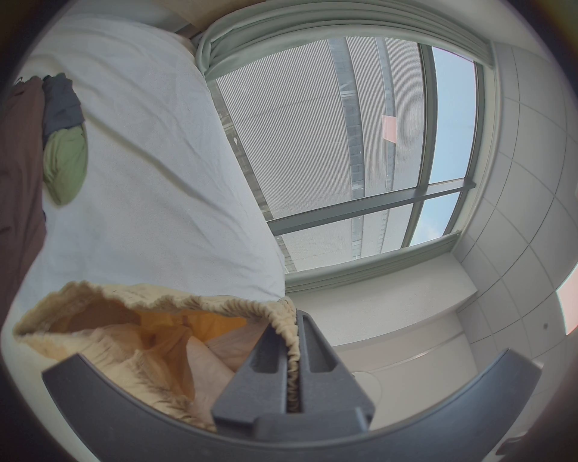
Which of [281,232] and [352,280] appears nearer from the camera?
[281,232]

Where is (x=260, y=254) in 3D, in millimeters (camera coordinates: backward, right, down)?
(-1023, -184, 156)

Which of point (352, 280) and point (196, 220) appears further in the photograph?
point (352, 280)

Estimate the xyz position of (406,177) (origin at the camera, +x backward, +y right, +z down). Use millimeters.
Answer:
(-1275, 1173, -530)

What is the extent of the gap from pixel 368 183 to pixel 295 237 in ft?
2.853

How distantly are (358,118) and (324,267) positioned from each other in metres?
1.565

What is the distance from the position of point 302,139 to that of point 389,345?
2.889 metres

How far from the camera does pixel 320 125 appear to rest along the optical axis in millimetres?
979

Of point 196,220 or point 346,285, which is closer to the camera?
point 196,220

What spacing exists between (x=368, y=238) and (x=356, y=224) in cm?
28.9

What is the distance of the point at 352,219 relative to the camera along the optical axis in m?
1.427

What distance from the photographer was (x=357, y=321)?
1635mm

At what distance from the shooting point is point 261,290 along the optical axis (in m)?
0.878

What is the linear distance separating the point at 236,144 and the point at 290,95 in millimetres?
509

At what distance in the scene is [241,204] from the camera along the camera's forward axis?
92.0cm

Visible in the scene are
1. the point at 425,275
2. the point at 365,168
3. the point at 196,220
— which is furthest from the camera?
the point at 425,275

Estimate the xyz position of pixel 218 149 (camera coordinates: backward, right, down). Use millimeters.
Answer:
(-735, -375, -435)

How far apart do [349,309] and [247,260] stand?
1619 millimetres

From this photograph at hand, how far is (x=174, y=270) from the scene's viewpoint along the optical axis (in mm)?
352

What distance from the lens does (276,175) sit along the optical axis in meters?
1.240

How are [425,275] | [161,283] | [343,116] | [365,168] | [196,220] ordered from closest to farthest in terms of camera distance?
[161,283], [196,220], [343,116], [365,168], [425,275]

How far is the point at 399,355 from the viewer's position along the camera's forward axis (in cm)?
160.3

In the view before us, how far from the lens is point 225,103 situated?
82.5 centimetres
